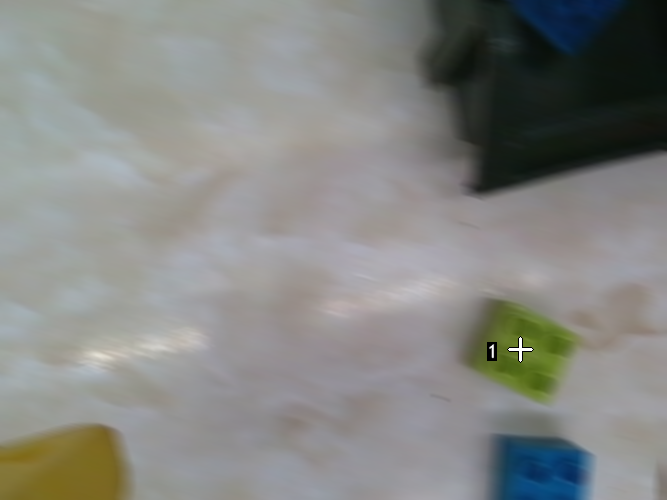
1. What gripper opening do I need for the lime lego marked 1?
It measures about 3.6 cm.
